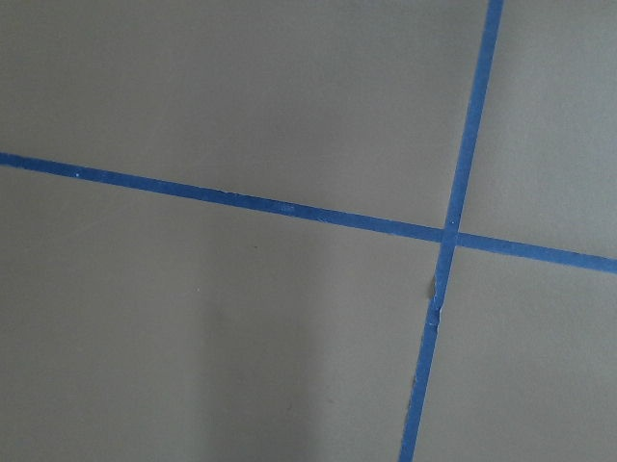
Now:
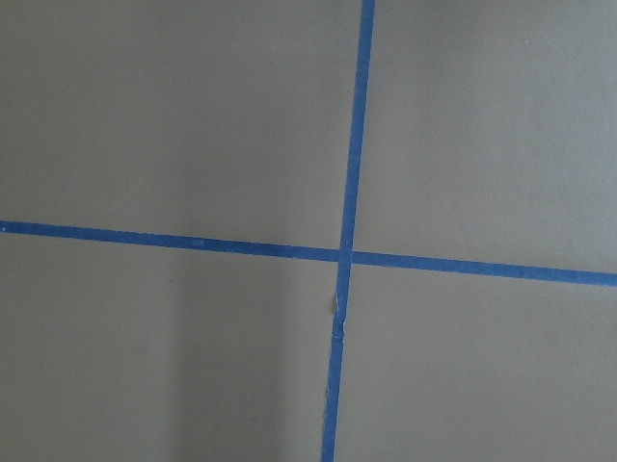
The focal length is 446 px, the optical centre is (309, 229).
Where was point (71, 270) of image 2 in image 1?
[147, 226]
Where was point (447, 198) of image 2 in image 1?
[572, 183]
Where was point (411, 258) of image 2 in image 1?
[523, 245]
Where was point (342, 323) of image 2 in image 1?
[439, 310]
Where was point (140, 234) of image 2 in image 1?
[225, 193]
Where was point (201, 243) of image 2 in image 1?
[291, 208]
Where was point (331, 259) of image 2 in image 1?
[433, 239]
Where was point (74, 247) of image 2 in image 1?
[152, 202]
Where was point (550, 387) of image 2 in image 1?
out of view
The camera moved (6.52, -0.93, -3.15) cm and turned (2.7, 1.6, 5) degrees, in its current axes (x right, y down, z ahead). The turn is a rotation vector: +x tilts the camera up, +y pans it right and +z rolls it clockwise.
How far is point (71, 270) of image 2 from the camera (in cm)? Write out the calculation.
Same point in image 1: (147, 226)
Lens distortion: small
With the camera's turn undone = (147, 226) rotated by (-2.7, -1.6, -5) degrees = (134, 262)
Disparity in x = 134 - 71 = 63 px
Pixels from centre = 134 - 309 = -175 px
Depth = (focal length * move right - pixels from centre * move ahead) / disparity = (446 * 6.52 - (-175) * (-3.15)) / 63 = (2907.92 - 551.25) / 63 = 2356.67 / 63 = 37.4 cm
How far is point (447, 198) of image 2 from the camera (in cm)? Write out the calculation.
Same point in image 1: (572, 183)
Lens distortion: small
With the camera's turn undone = (572, 183) rotated by (-2.7, -1.6, -5) degrees = (550, 183)
Disparity in x = 550 - 447 = 103 px
Pixels from centre = 550 - 309 = 241 px
Depth = (focal length * move right - pixels from centre * move ahead) / disparity = (446 * 6.52 - 241 * (-3.15)) / 103 = (2907.92 - (-759.15)) / 103 = 3667.07 / 103 = 35.6 cm
